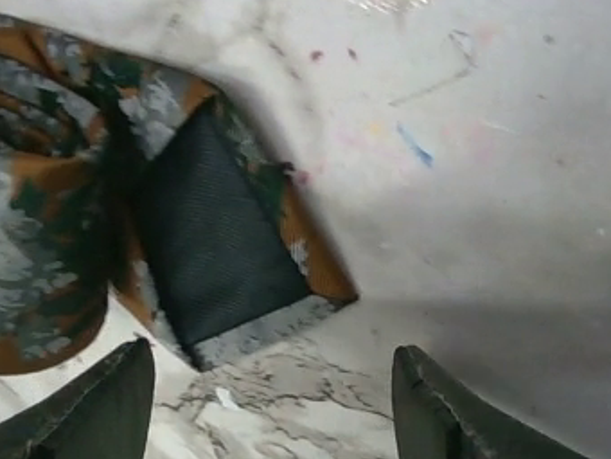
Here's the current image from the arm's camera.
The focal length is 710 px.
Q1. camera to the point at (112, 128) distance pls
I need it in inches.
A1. 7.2 in from the camera.

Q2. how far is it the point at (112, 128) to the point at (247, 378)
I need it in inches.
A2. Just about 3.0 in.

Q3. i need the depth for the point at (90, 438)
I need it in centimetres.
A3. Approximately 10.5 cm.

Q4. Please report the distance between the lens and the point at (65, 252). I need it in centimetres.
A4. The camera is 16.5 cm from the point at (65, 252).

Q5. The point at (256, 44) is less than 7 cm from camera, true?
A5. no

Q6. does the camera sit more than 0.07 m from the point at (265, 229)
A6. yes

